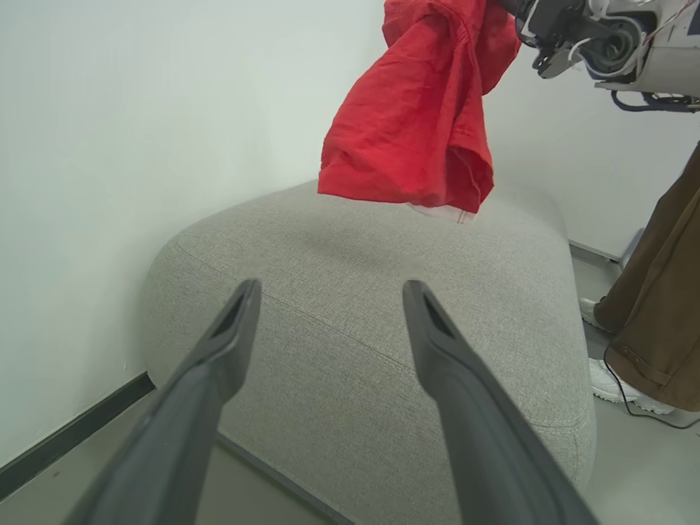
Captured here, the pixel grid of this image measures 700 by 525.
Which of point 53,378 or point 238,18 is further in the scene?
point 238,18

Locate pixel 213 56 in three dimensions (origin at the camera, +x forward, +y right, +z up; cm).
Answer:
(46.3, -18.2, 27.7)

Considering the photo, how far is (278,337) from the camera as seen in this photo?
371mm

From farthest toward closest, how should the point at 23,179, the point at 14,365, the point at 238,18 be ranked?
the point at 238,18 → the point at 14,365 → the point at 23,179

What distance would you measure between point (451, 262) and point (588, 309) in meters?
0.95

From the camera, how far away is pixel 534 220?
27.96 inches

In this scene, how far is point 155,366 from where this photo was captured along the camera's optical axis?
1.525 ft

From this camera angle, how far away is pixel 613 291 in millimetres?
977

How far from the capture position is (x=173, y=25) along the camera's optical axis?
397mm

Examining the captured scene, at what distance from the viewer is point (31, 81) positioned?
0.30 meters

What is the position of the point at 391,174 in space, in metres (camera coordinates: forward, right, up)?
(0.336, 0.040, 0.083)

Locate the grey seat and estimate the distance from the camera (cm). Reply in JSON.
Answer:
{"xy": [483, 292], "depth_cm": 44.1}

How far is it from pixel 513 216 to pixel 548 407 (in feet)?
1.48

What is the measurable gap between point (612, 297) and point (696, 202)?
358mm

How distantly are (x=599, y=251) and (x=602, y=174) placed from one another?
10.92 inches

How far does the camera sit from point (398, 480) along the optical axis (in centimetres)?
35.0

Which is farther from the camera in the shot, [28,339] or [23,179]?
[28,339]

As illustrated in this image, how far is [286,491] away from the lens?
0.51 m
